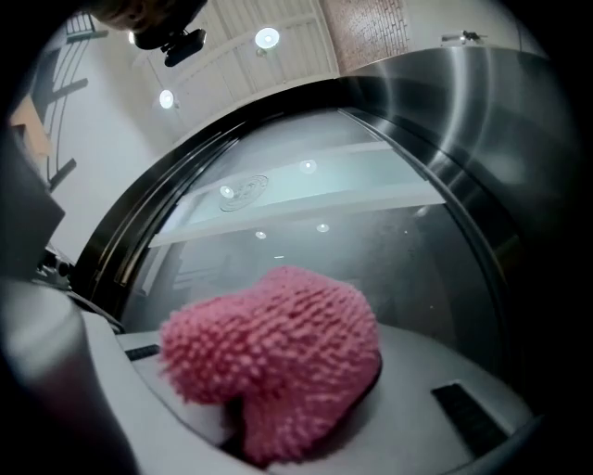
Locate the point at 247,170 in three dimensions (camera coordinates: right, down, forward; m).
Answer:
(-0.132, -0.180, 0.354)

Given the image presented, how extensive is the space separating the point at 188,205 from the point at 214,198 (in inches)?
5.16

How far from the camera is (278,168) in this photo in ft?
0.978

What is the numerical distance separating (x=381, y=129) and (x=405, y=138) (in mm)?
87

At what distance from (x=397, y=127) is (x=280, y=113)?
1129 millimetres

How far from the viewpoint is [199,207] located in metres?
0.311

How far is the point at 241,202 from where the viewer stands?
251mm

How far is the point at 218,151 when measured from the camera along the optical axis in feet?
2.128

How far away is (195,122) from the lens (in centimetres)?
316.6

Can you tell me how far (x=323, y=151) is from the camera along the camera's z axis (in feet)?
0.950

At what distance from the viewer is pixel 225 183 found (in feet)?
1.135

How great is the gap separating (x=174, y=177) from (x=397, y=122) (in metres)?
0.741

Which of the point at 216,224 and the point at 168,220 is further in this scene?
the point at 168,220

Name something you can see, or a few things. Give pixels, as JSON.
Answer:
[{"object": "pink cloth", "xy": [277, 358]}]

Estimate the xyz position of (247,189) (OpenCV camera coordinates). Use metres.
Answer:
(-0.101, -0.096, 0.276)

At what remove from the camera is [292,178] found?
25.2 cm
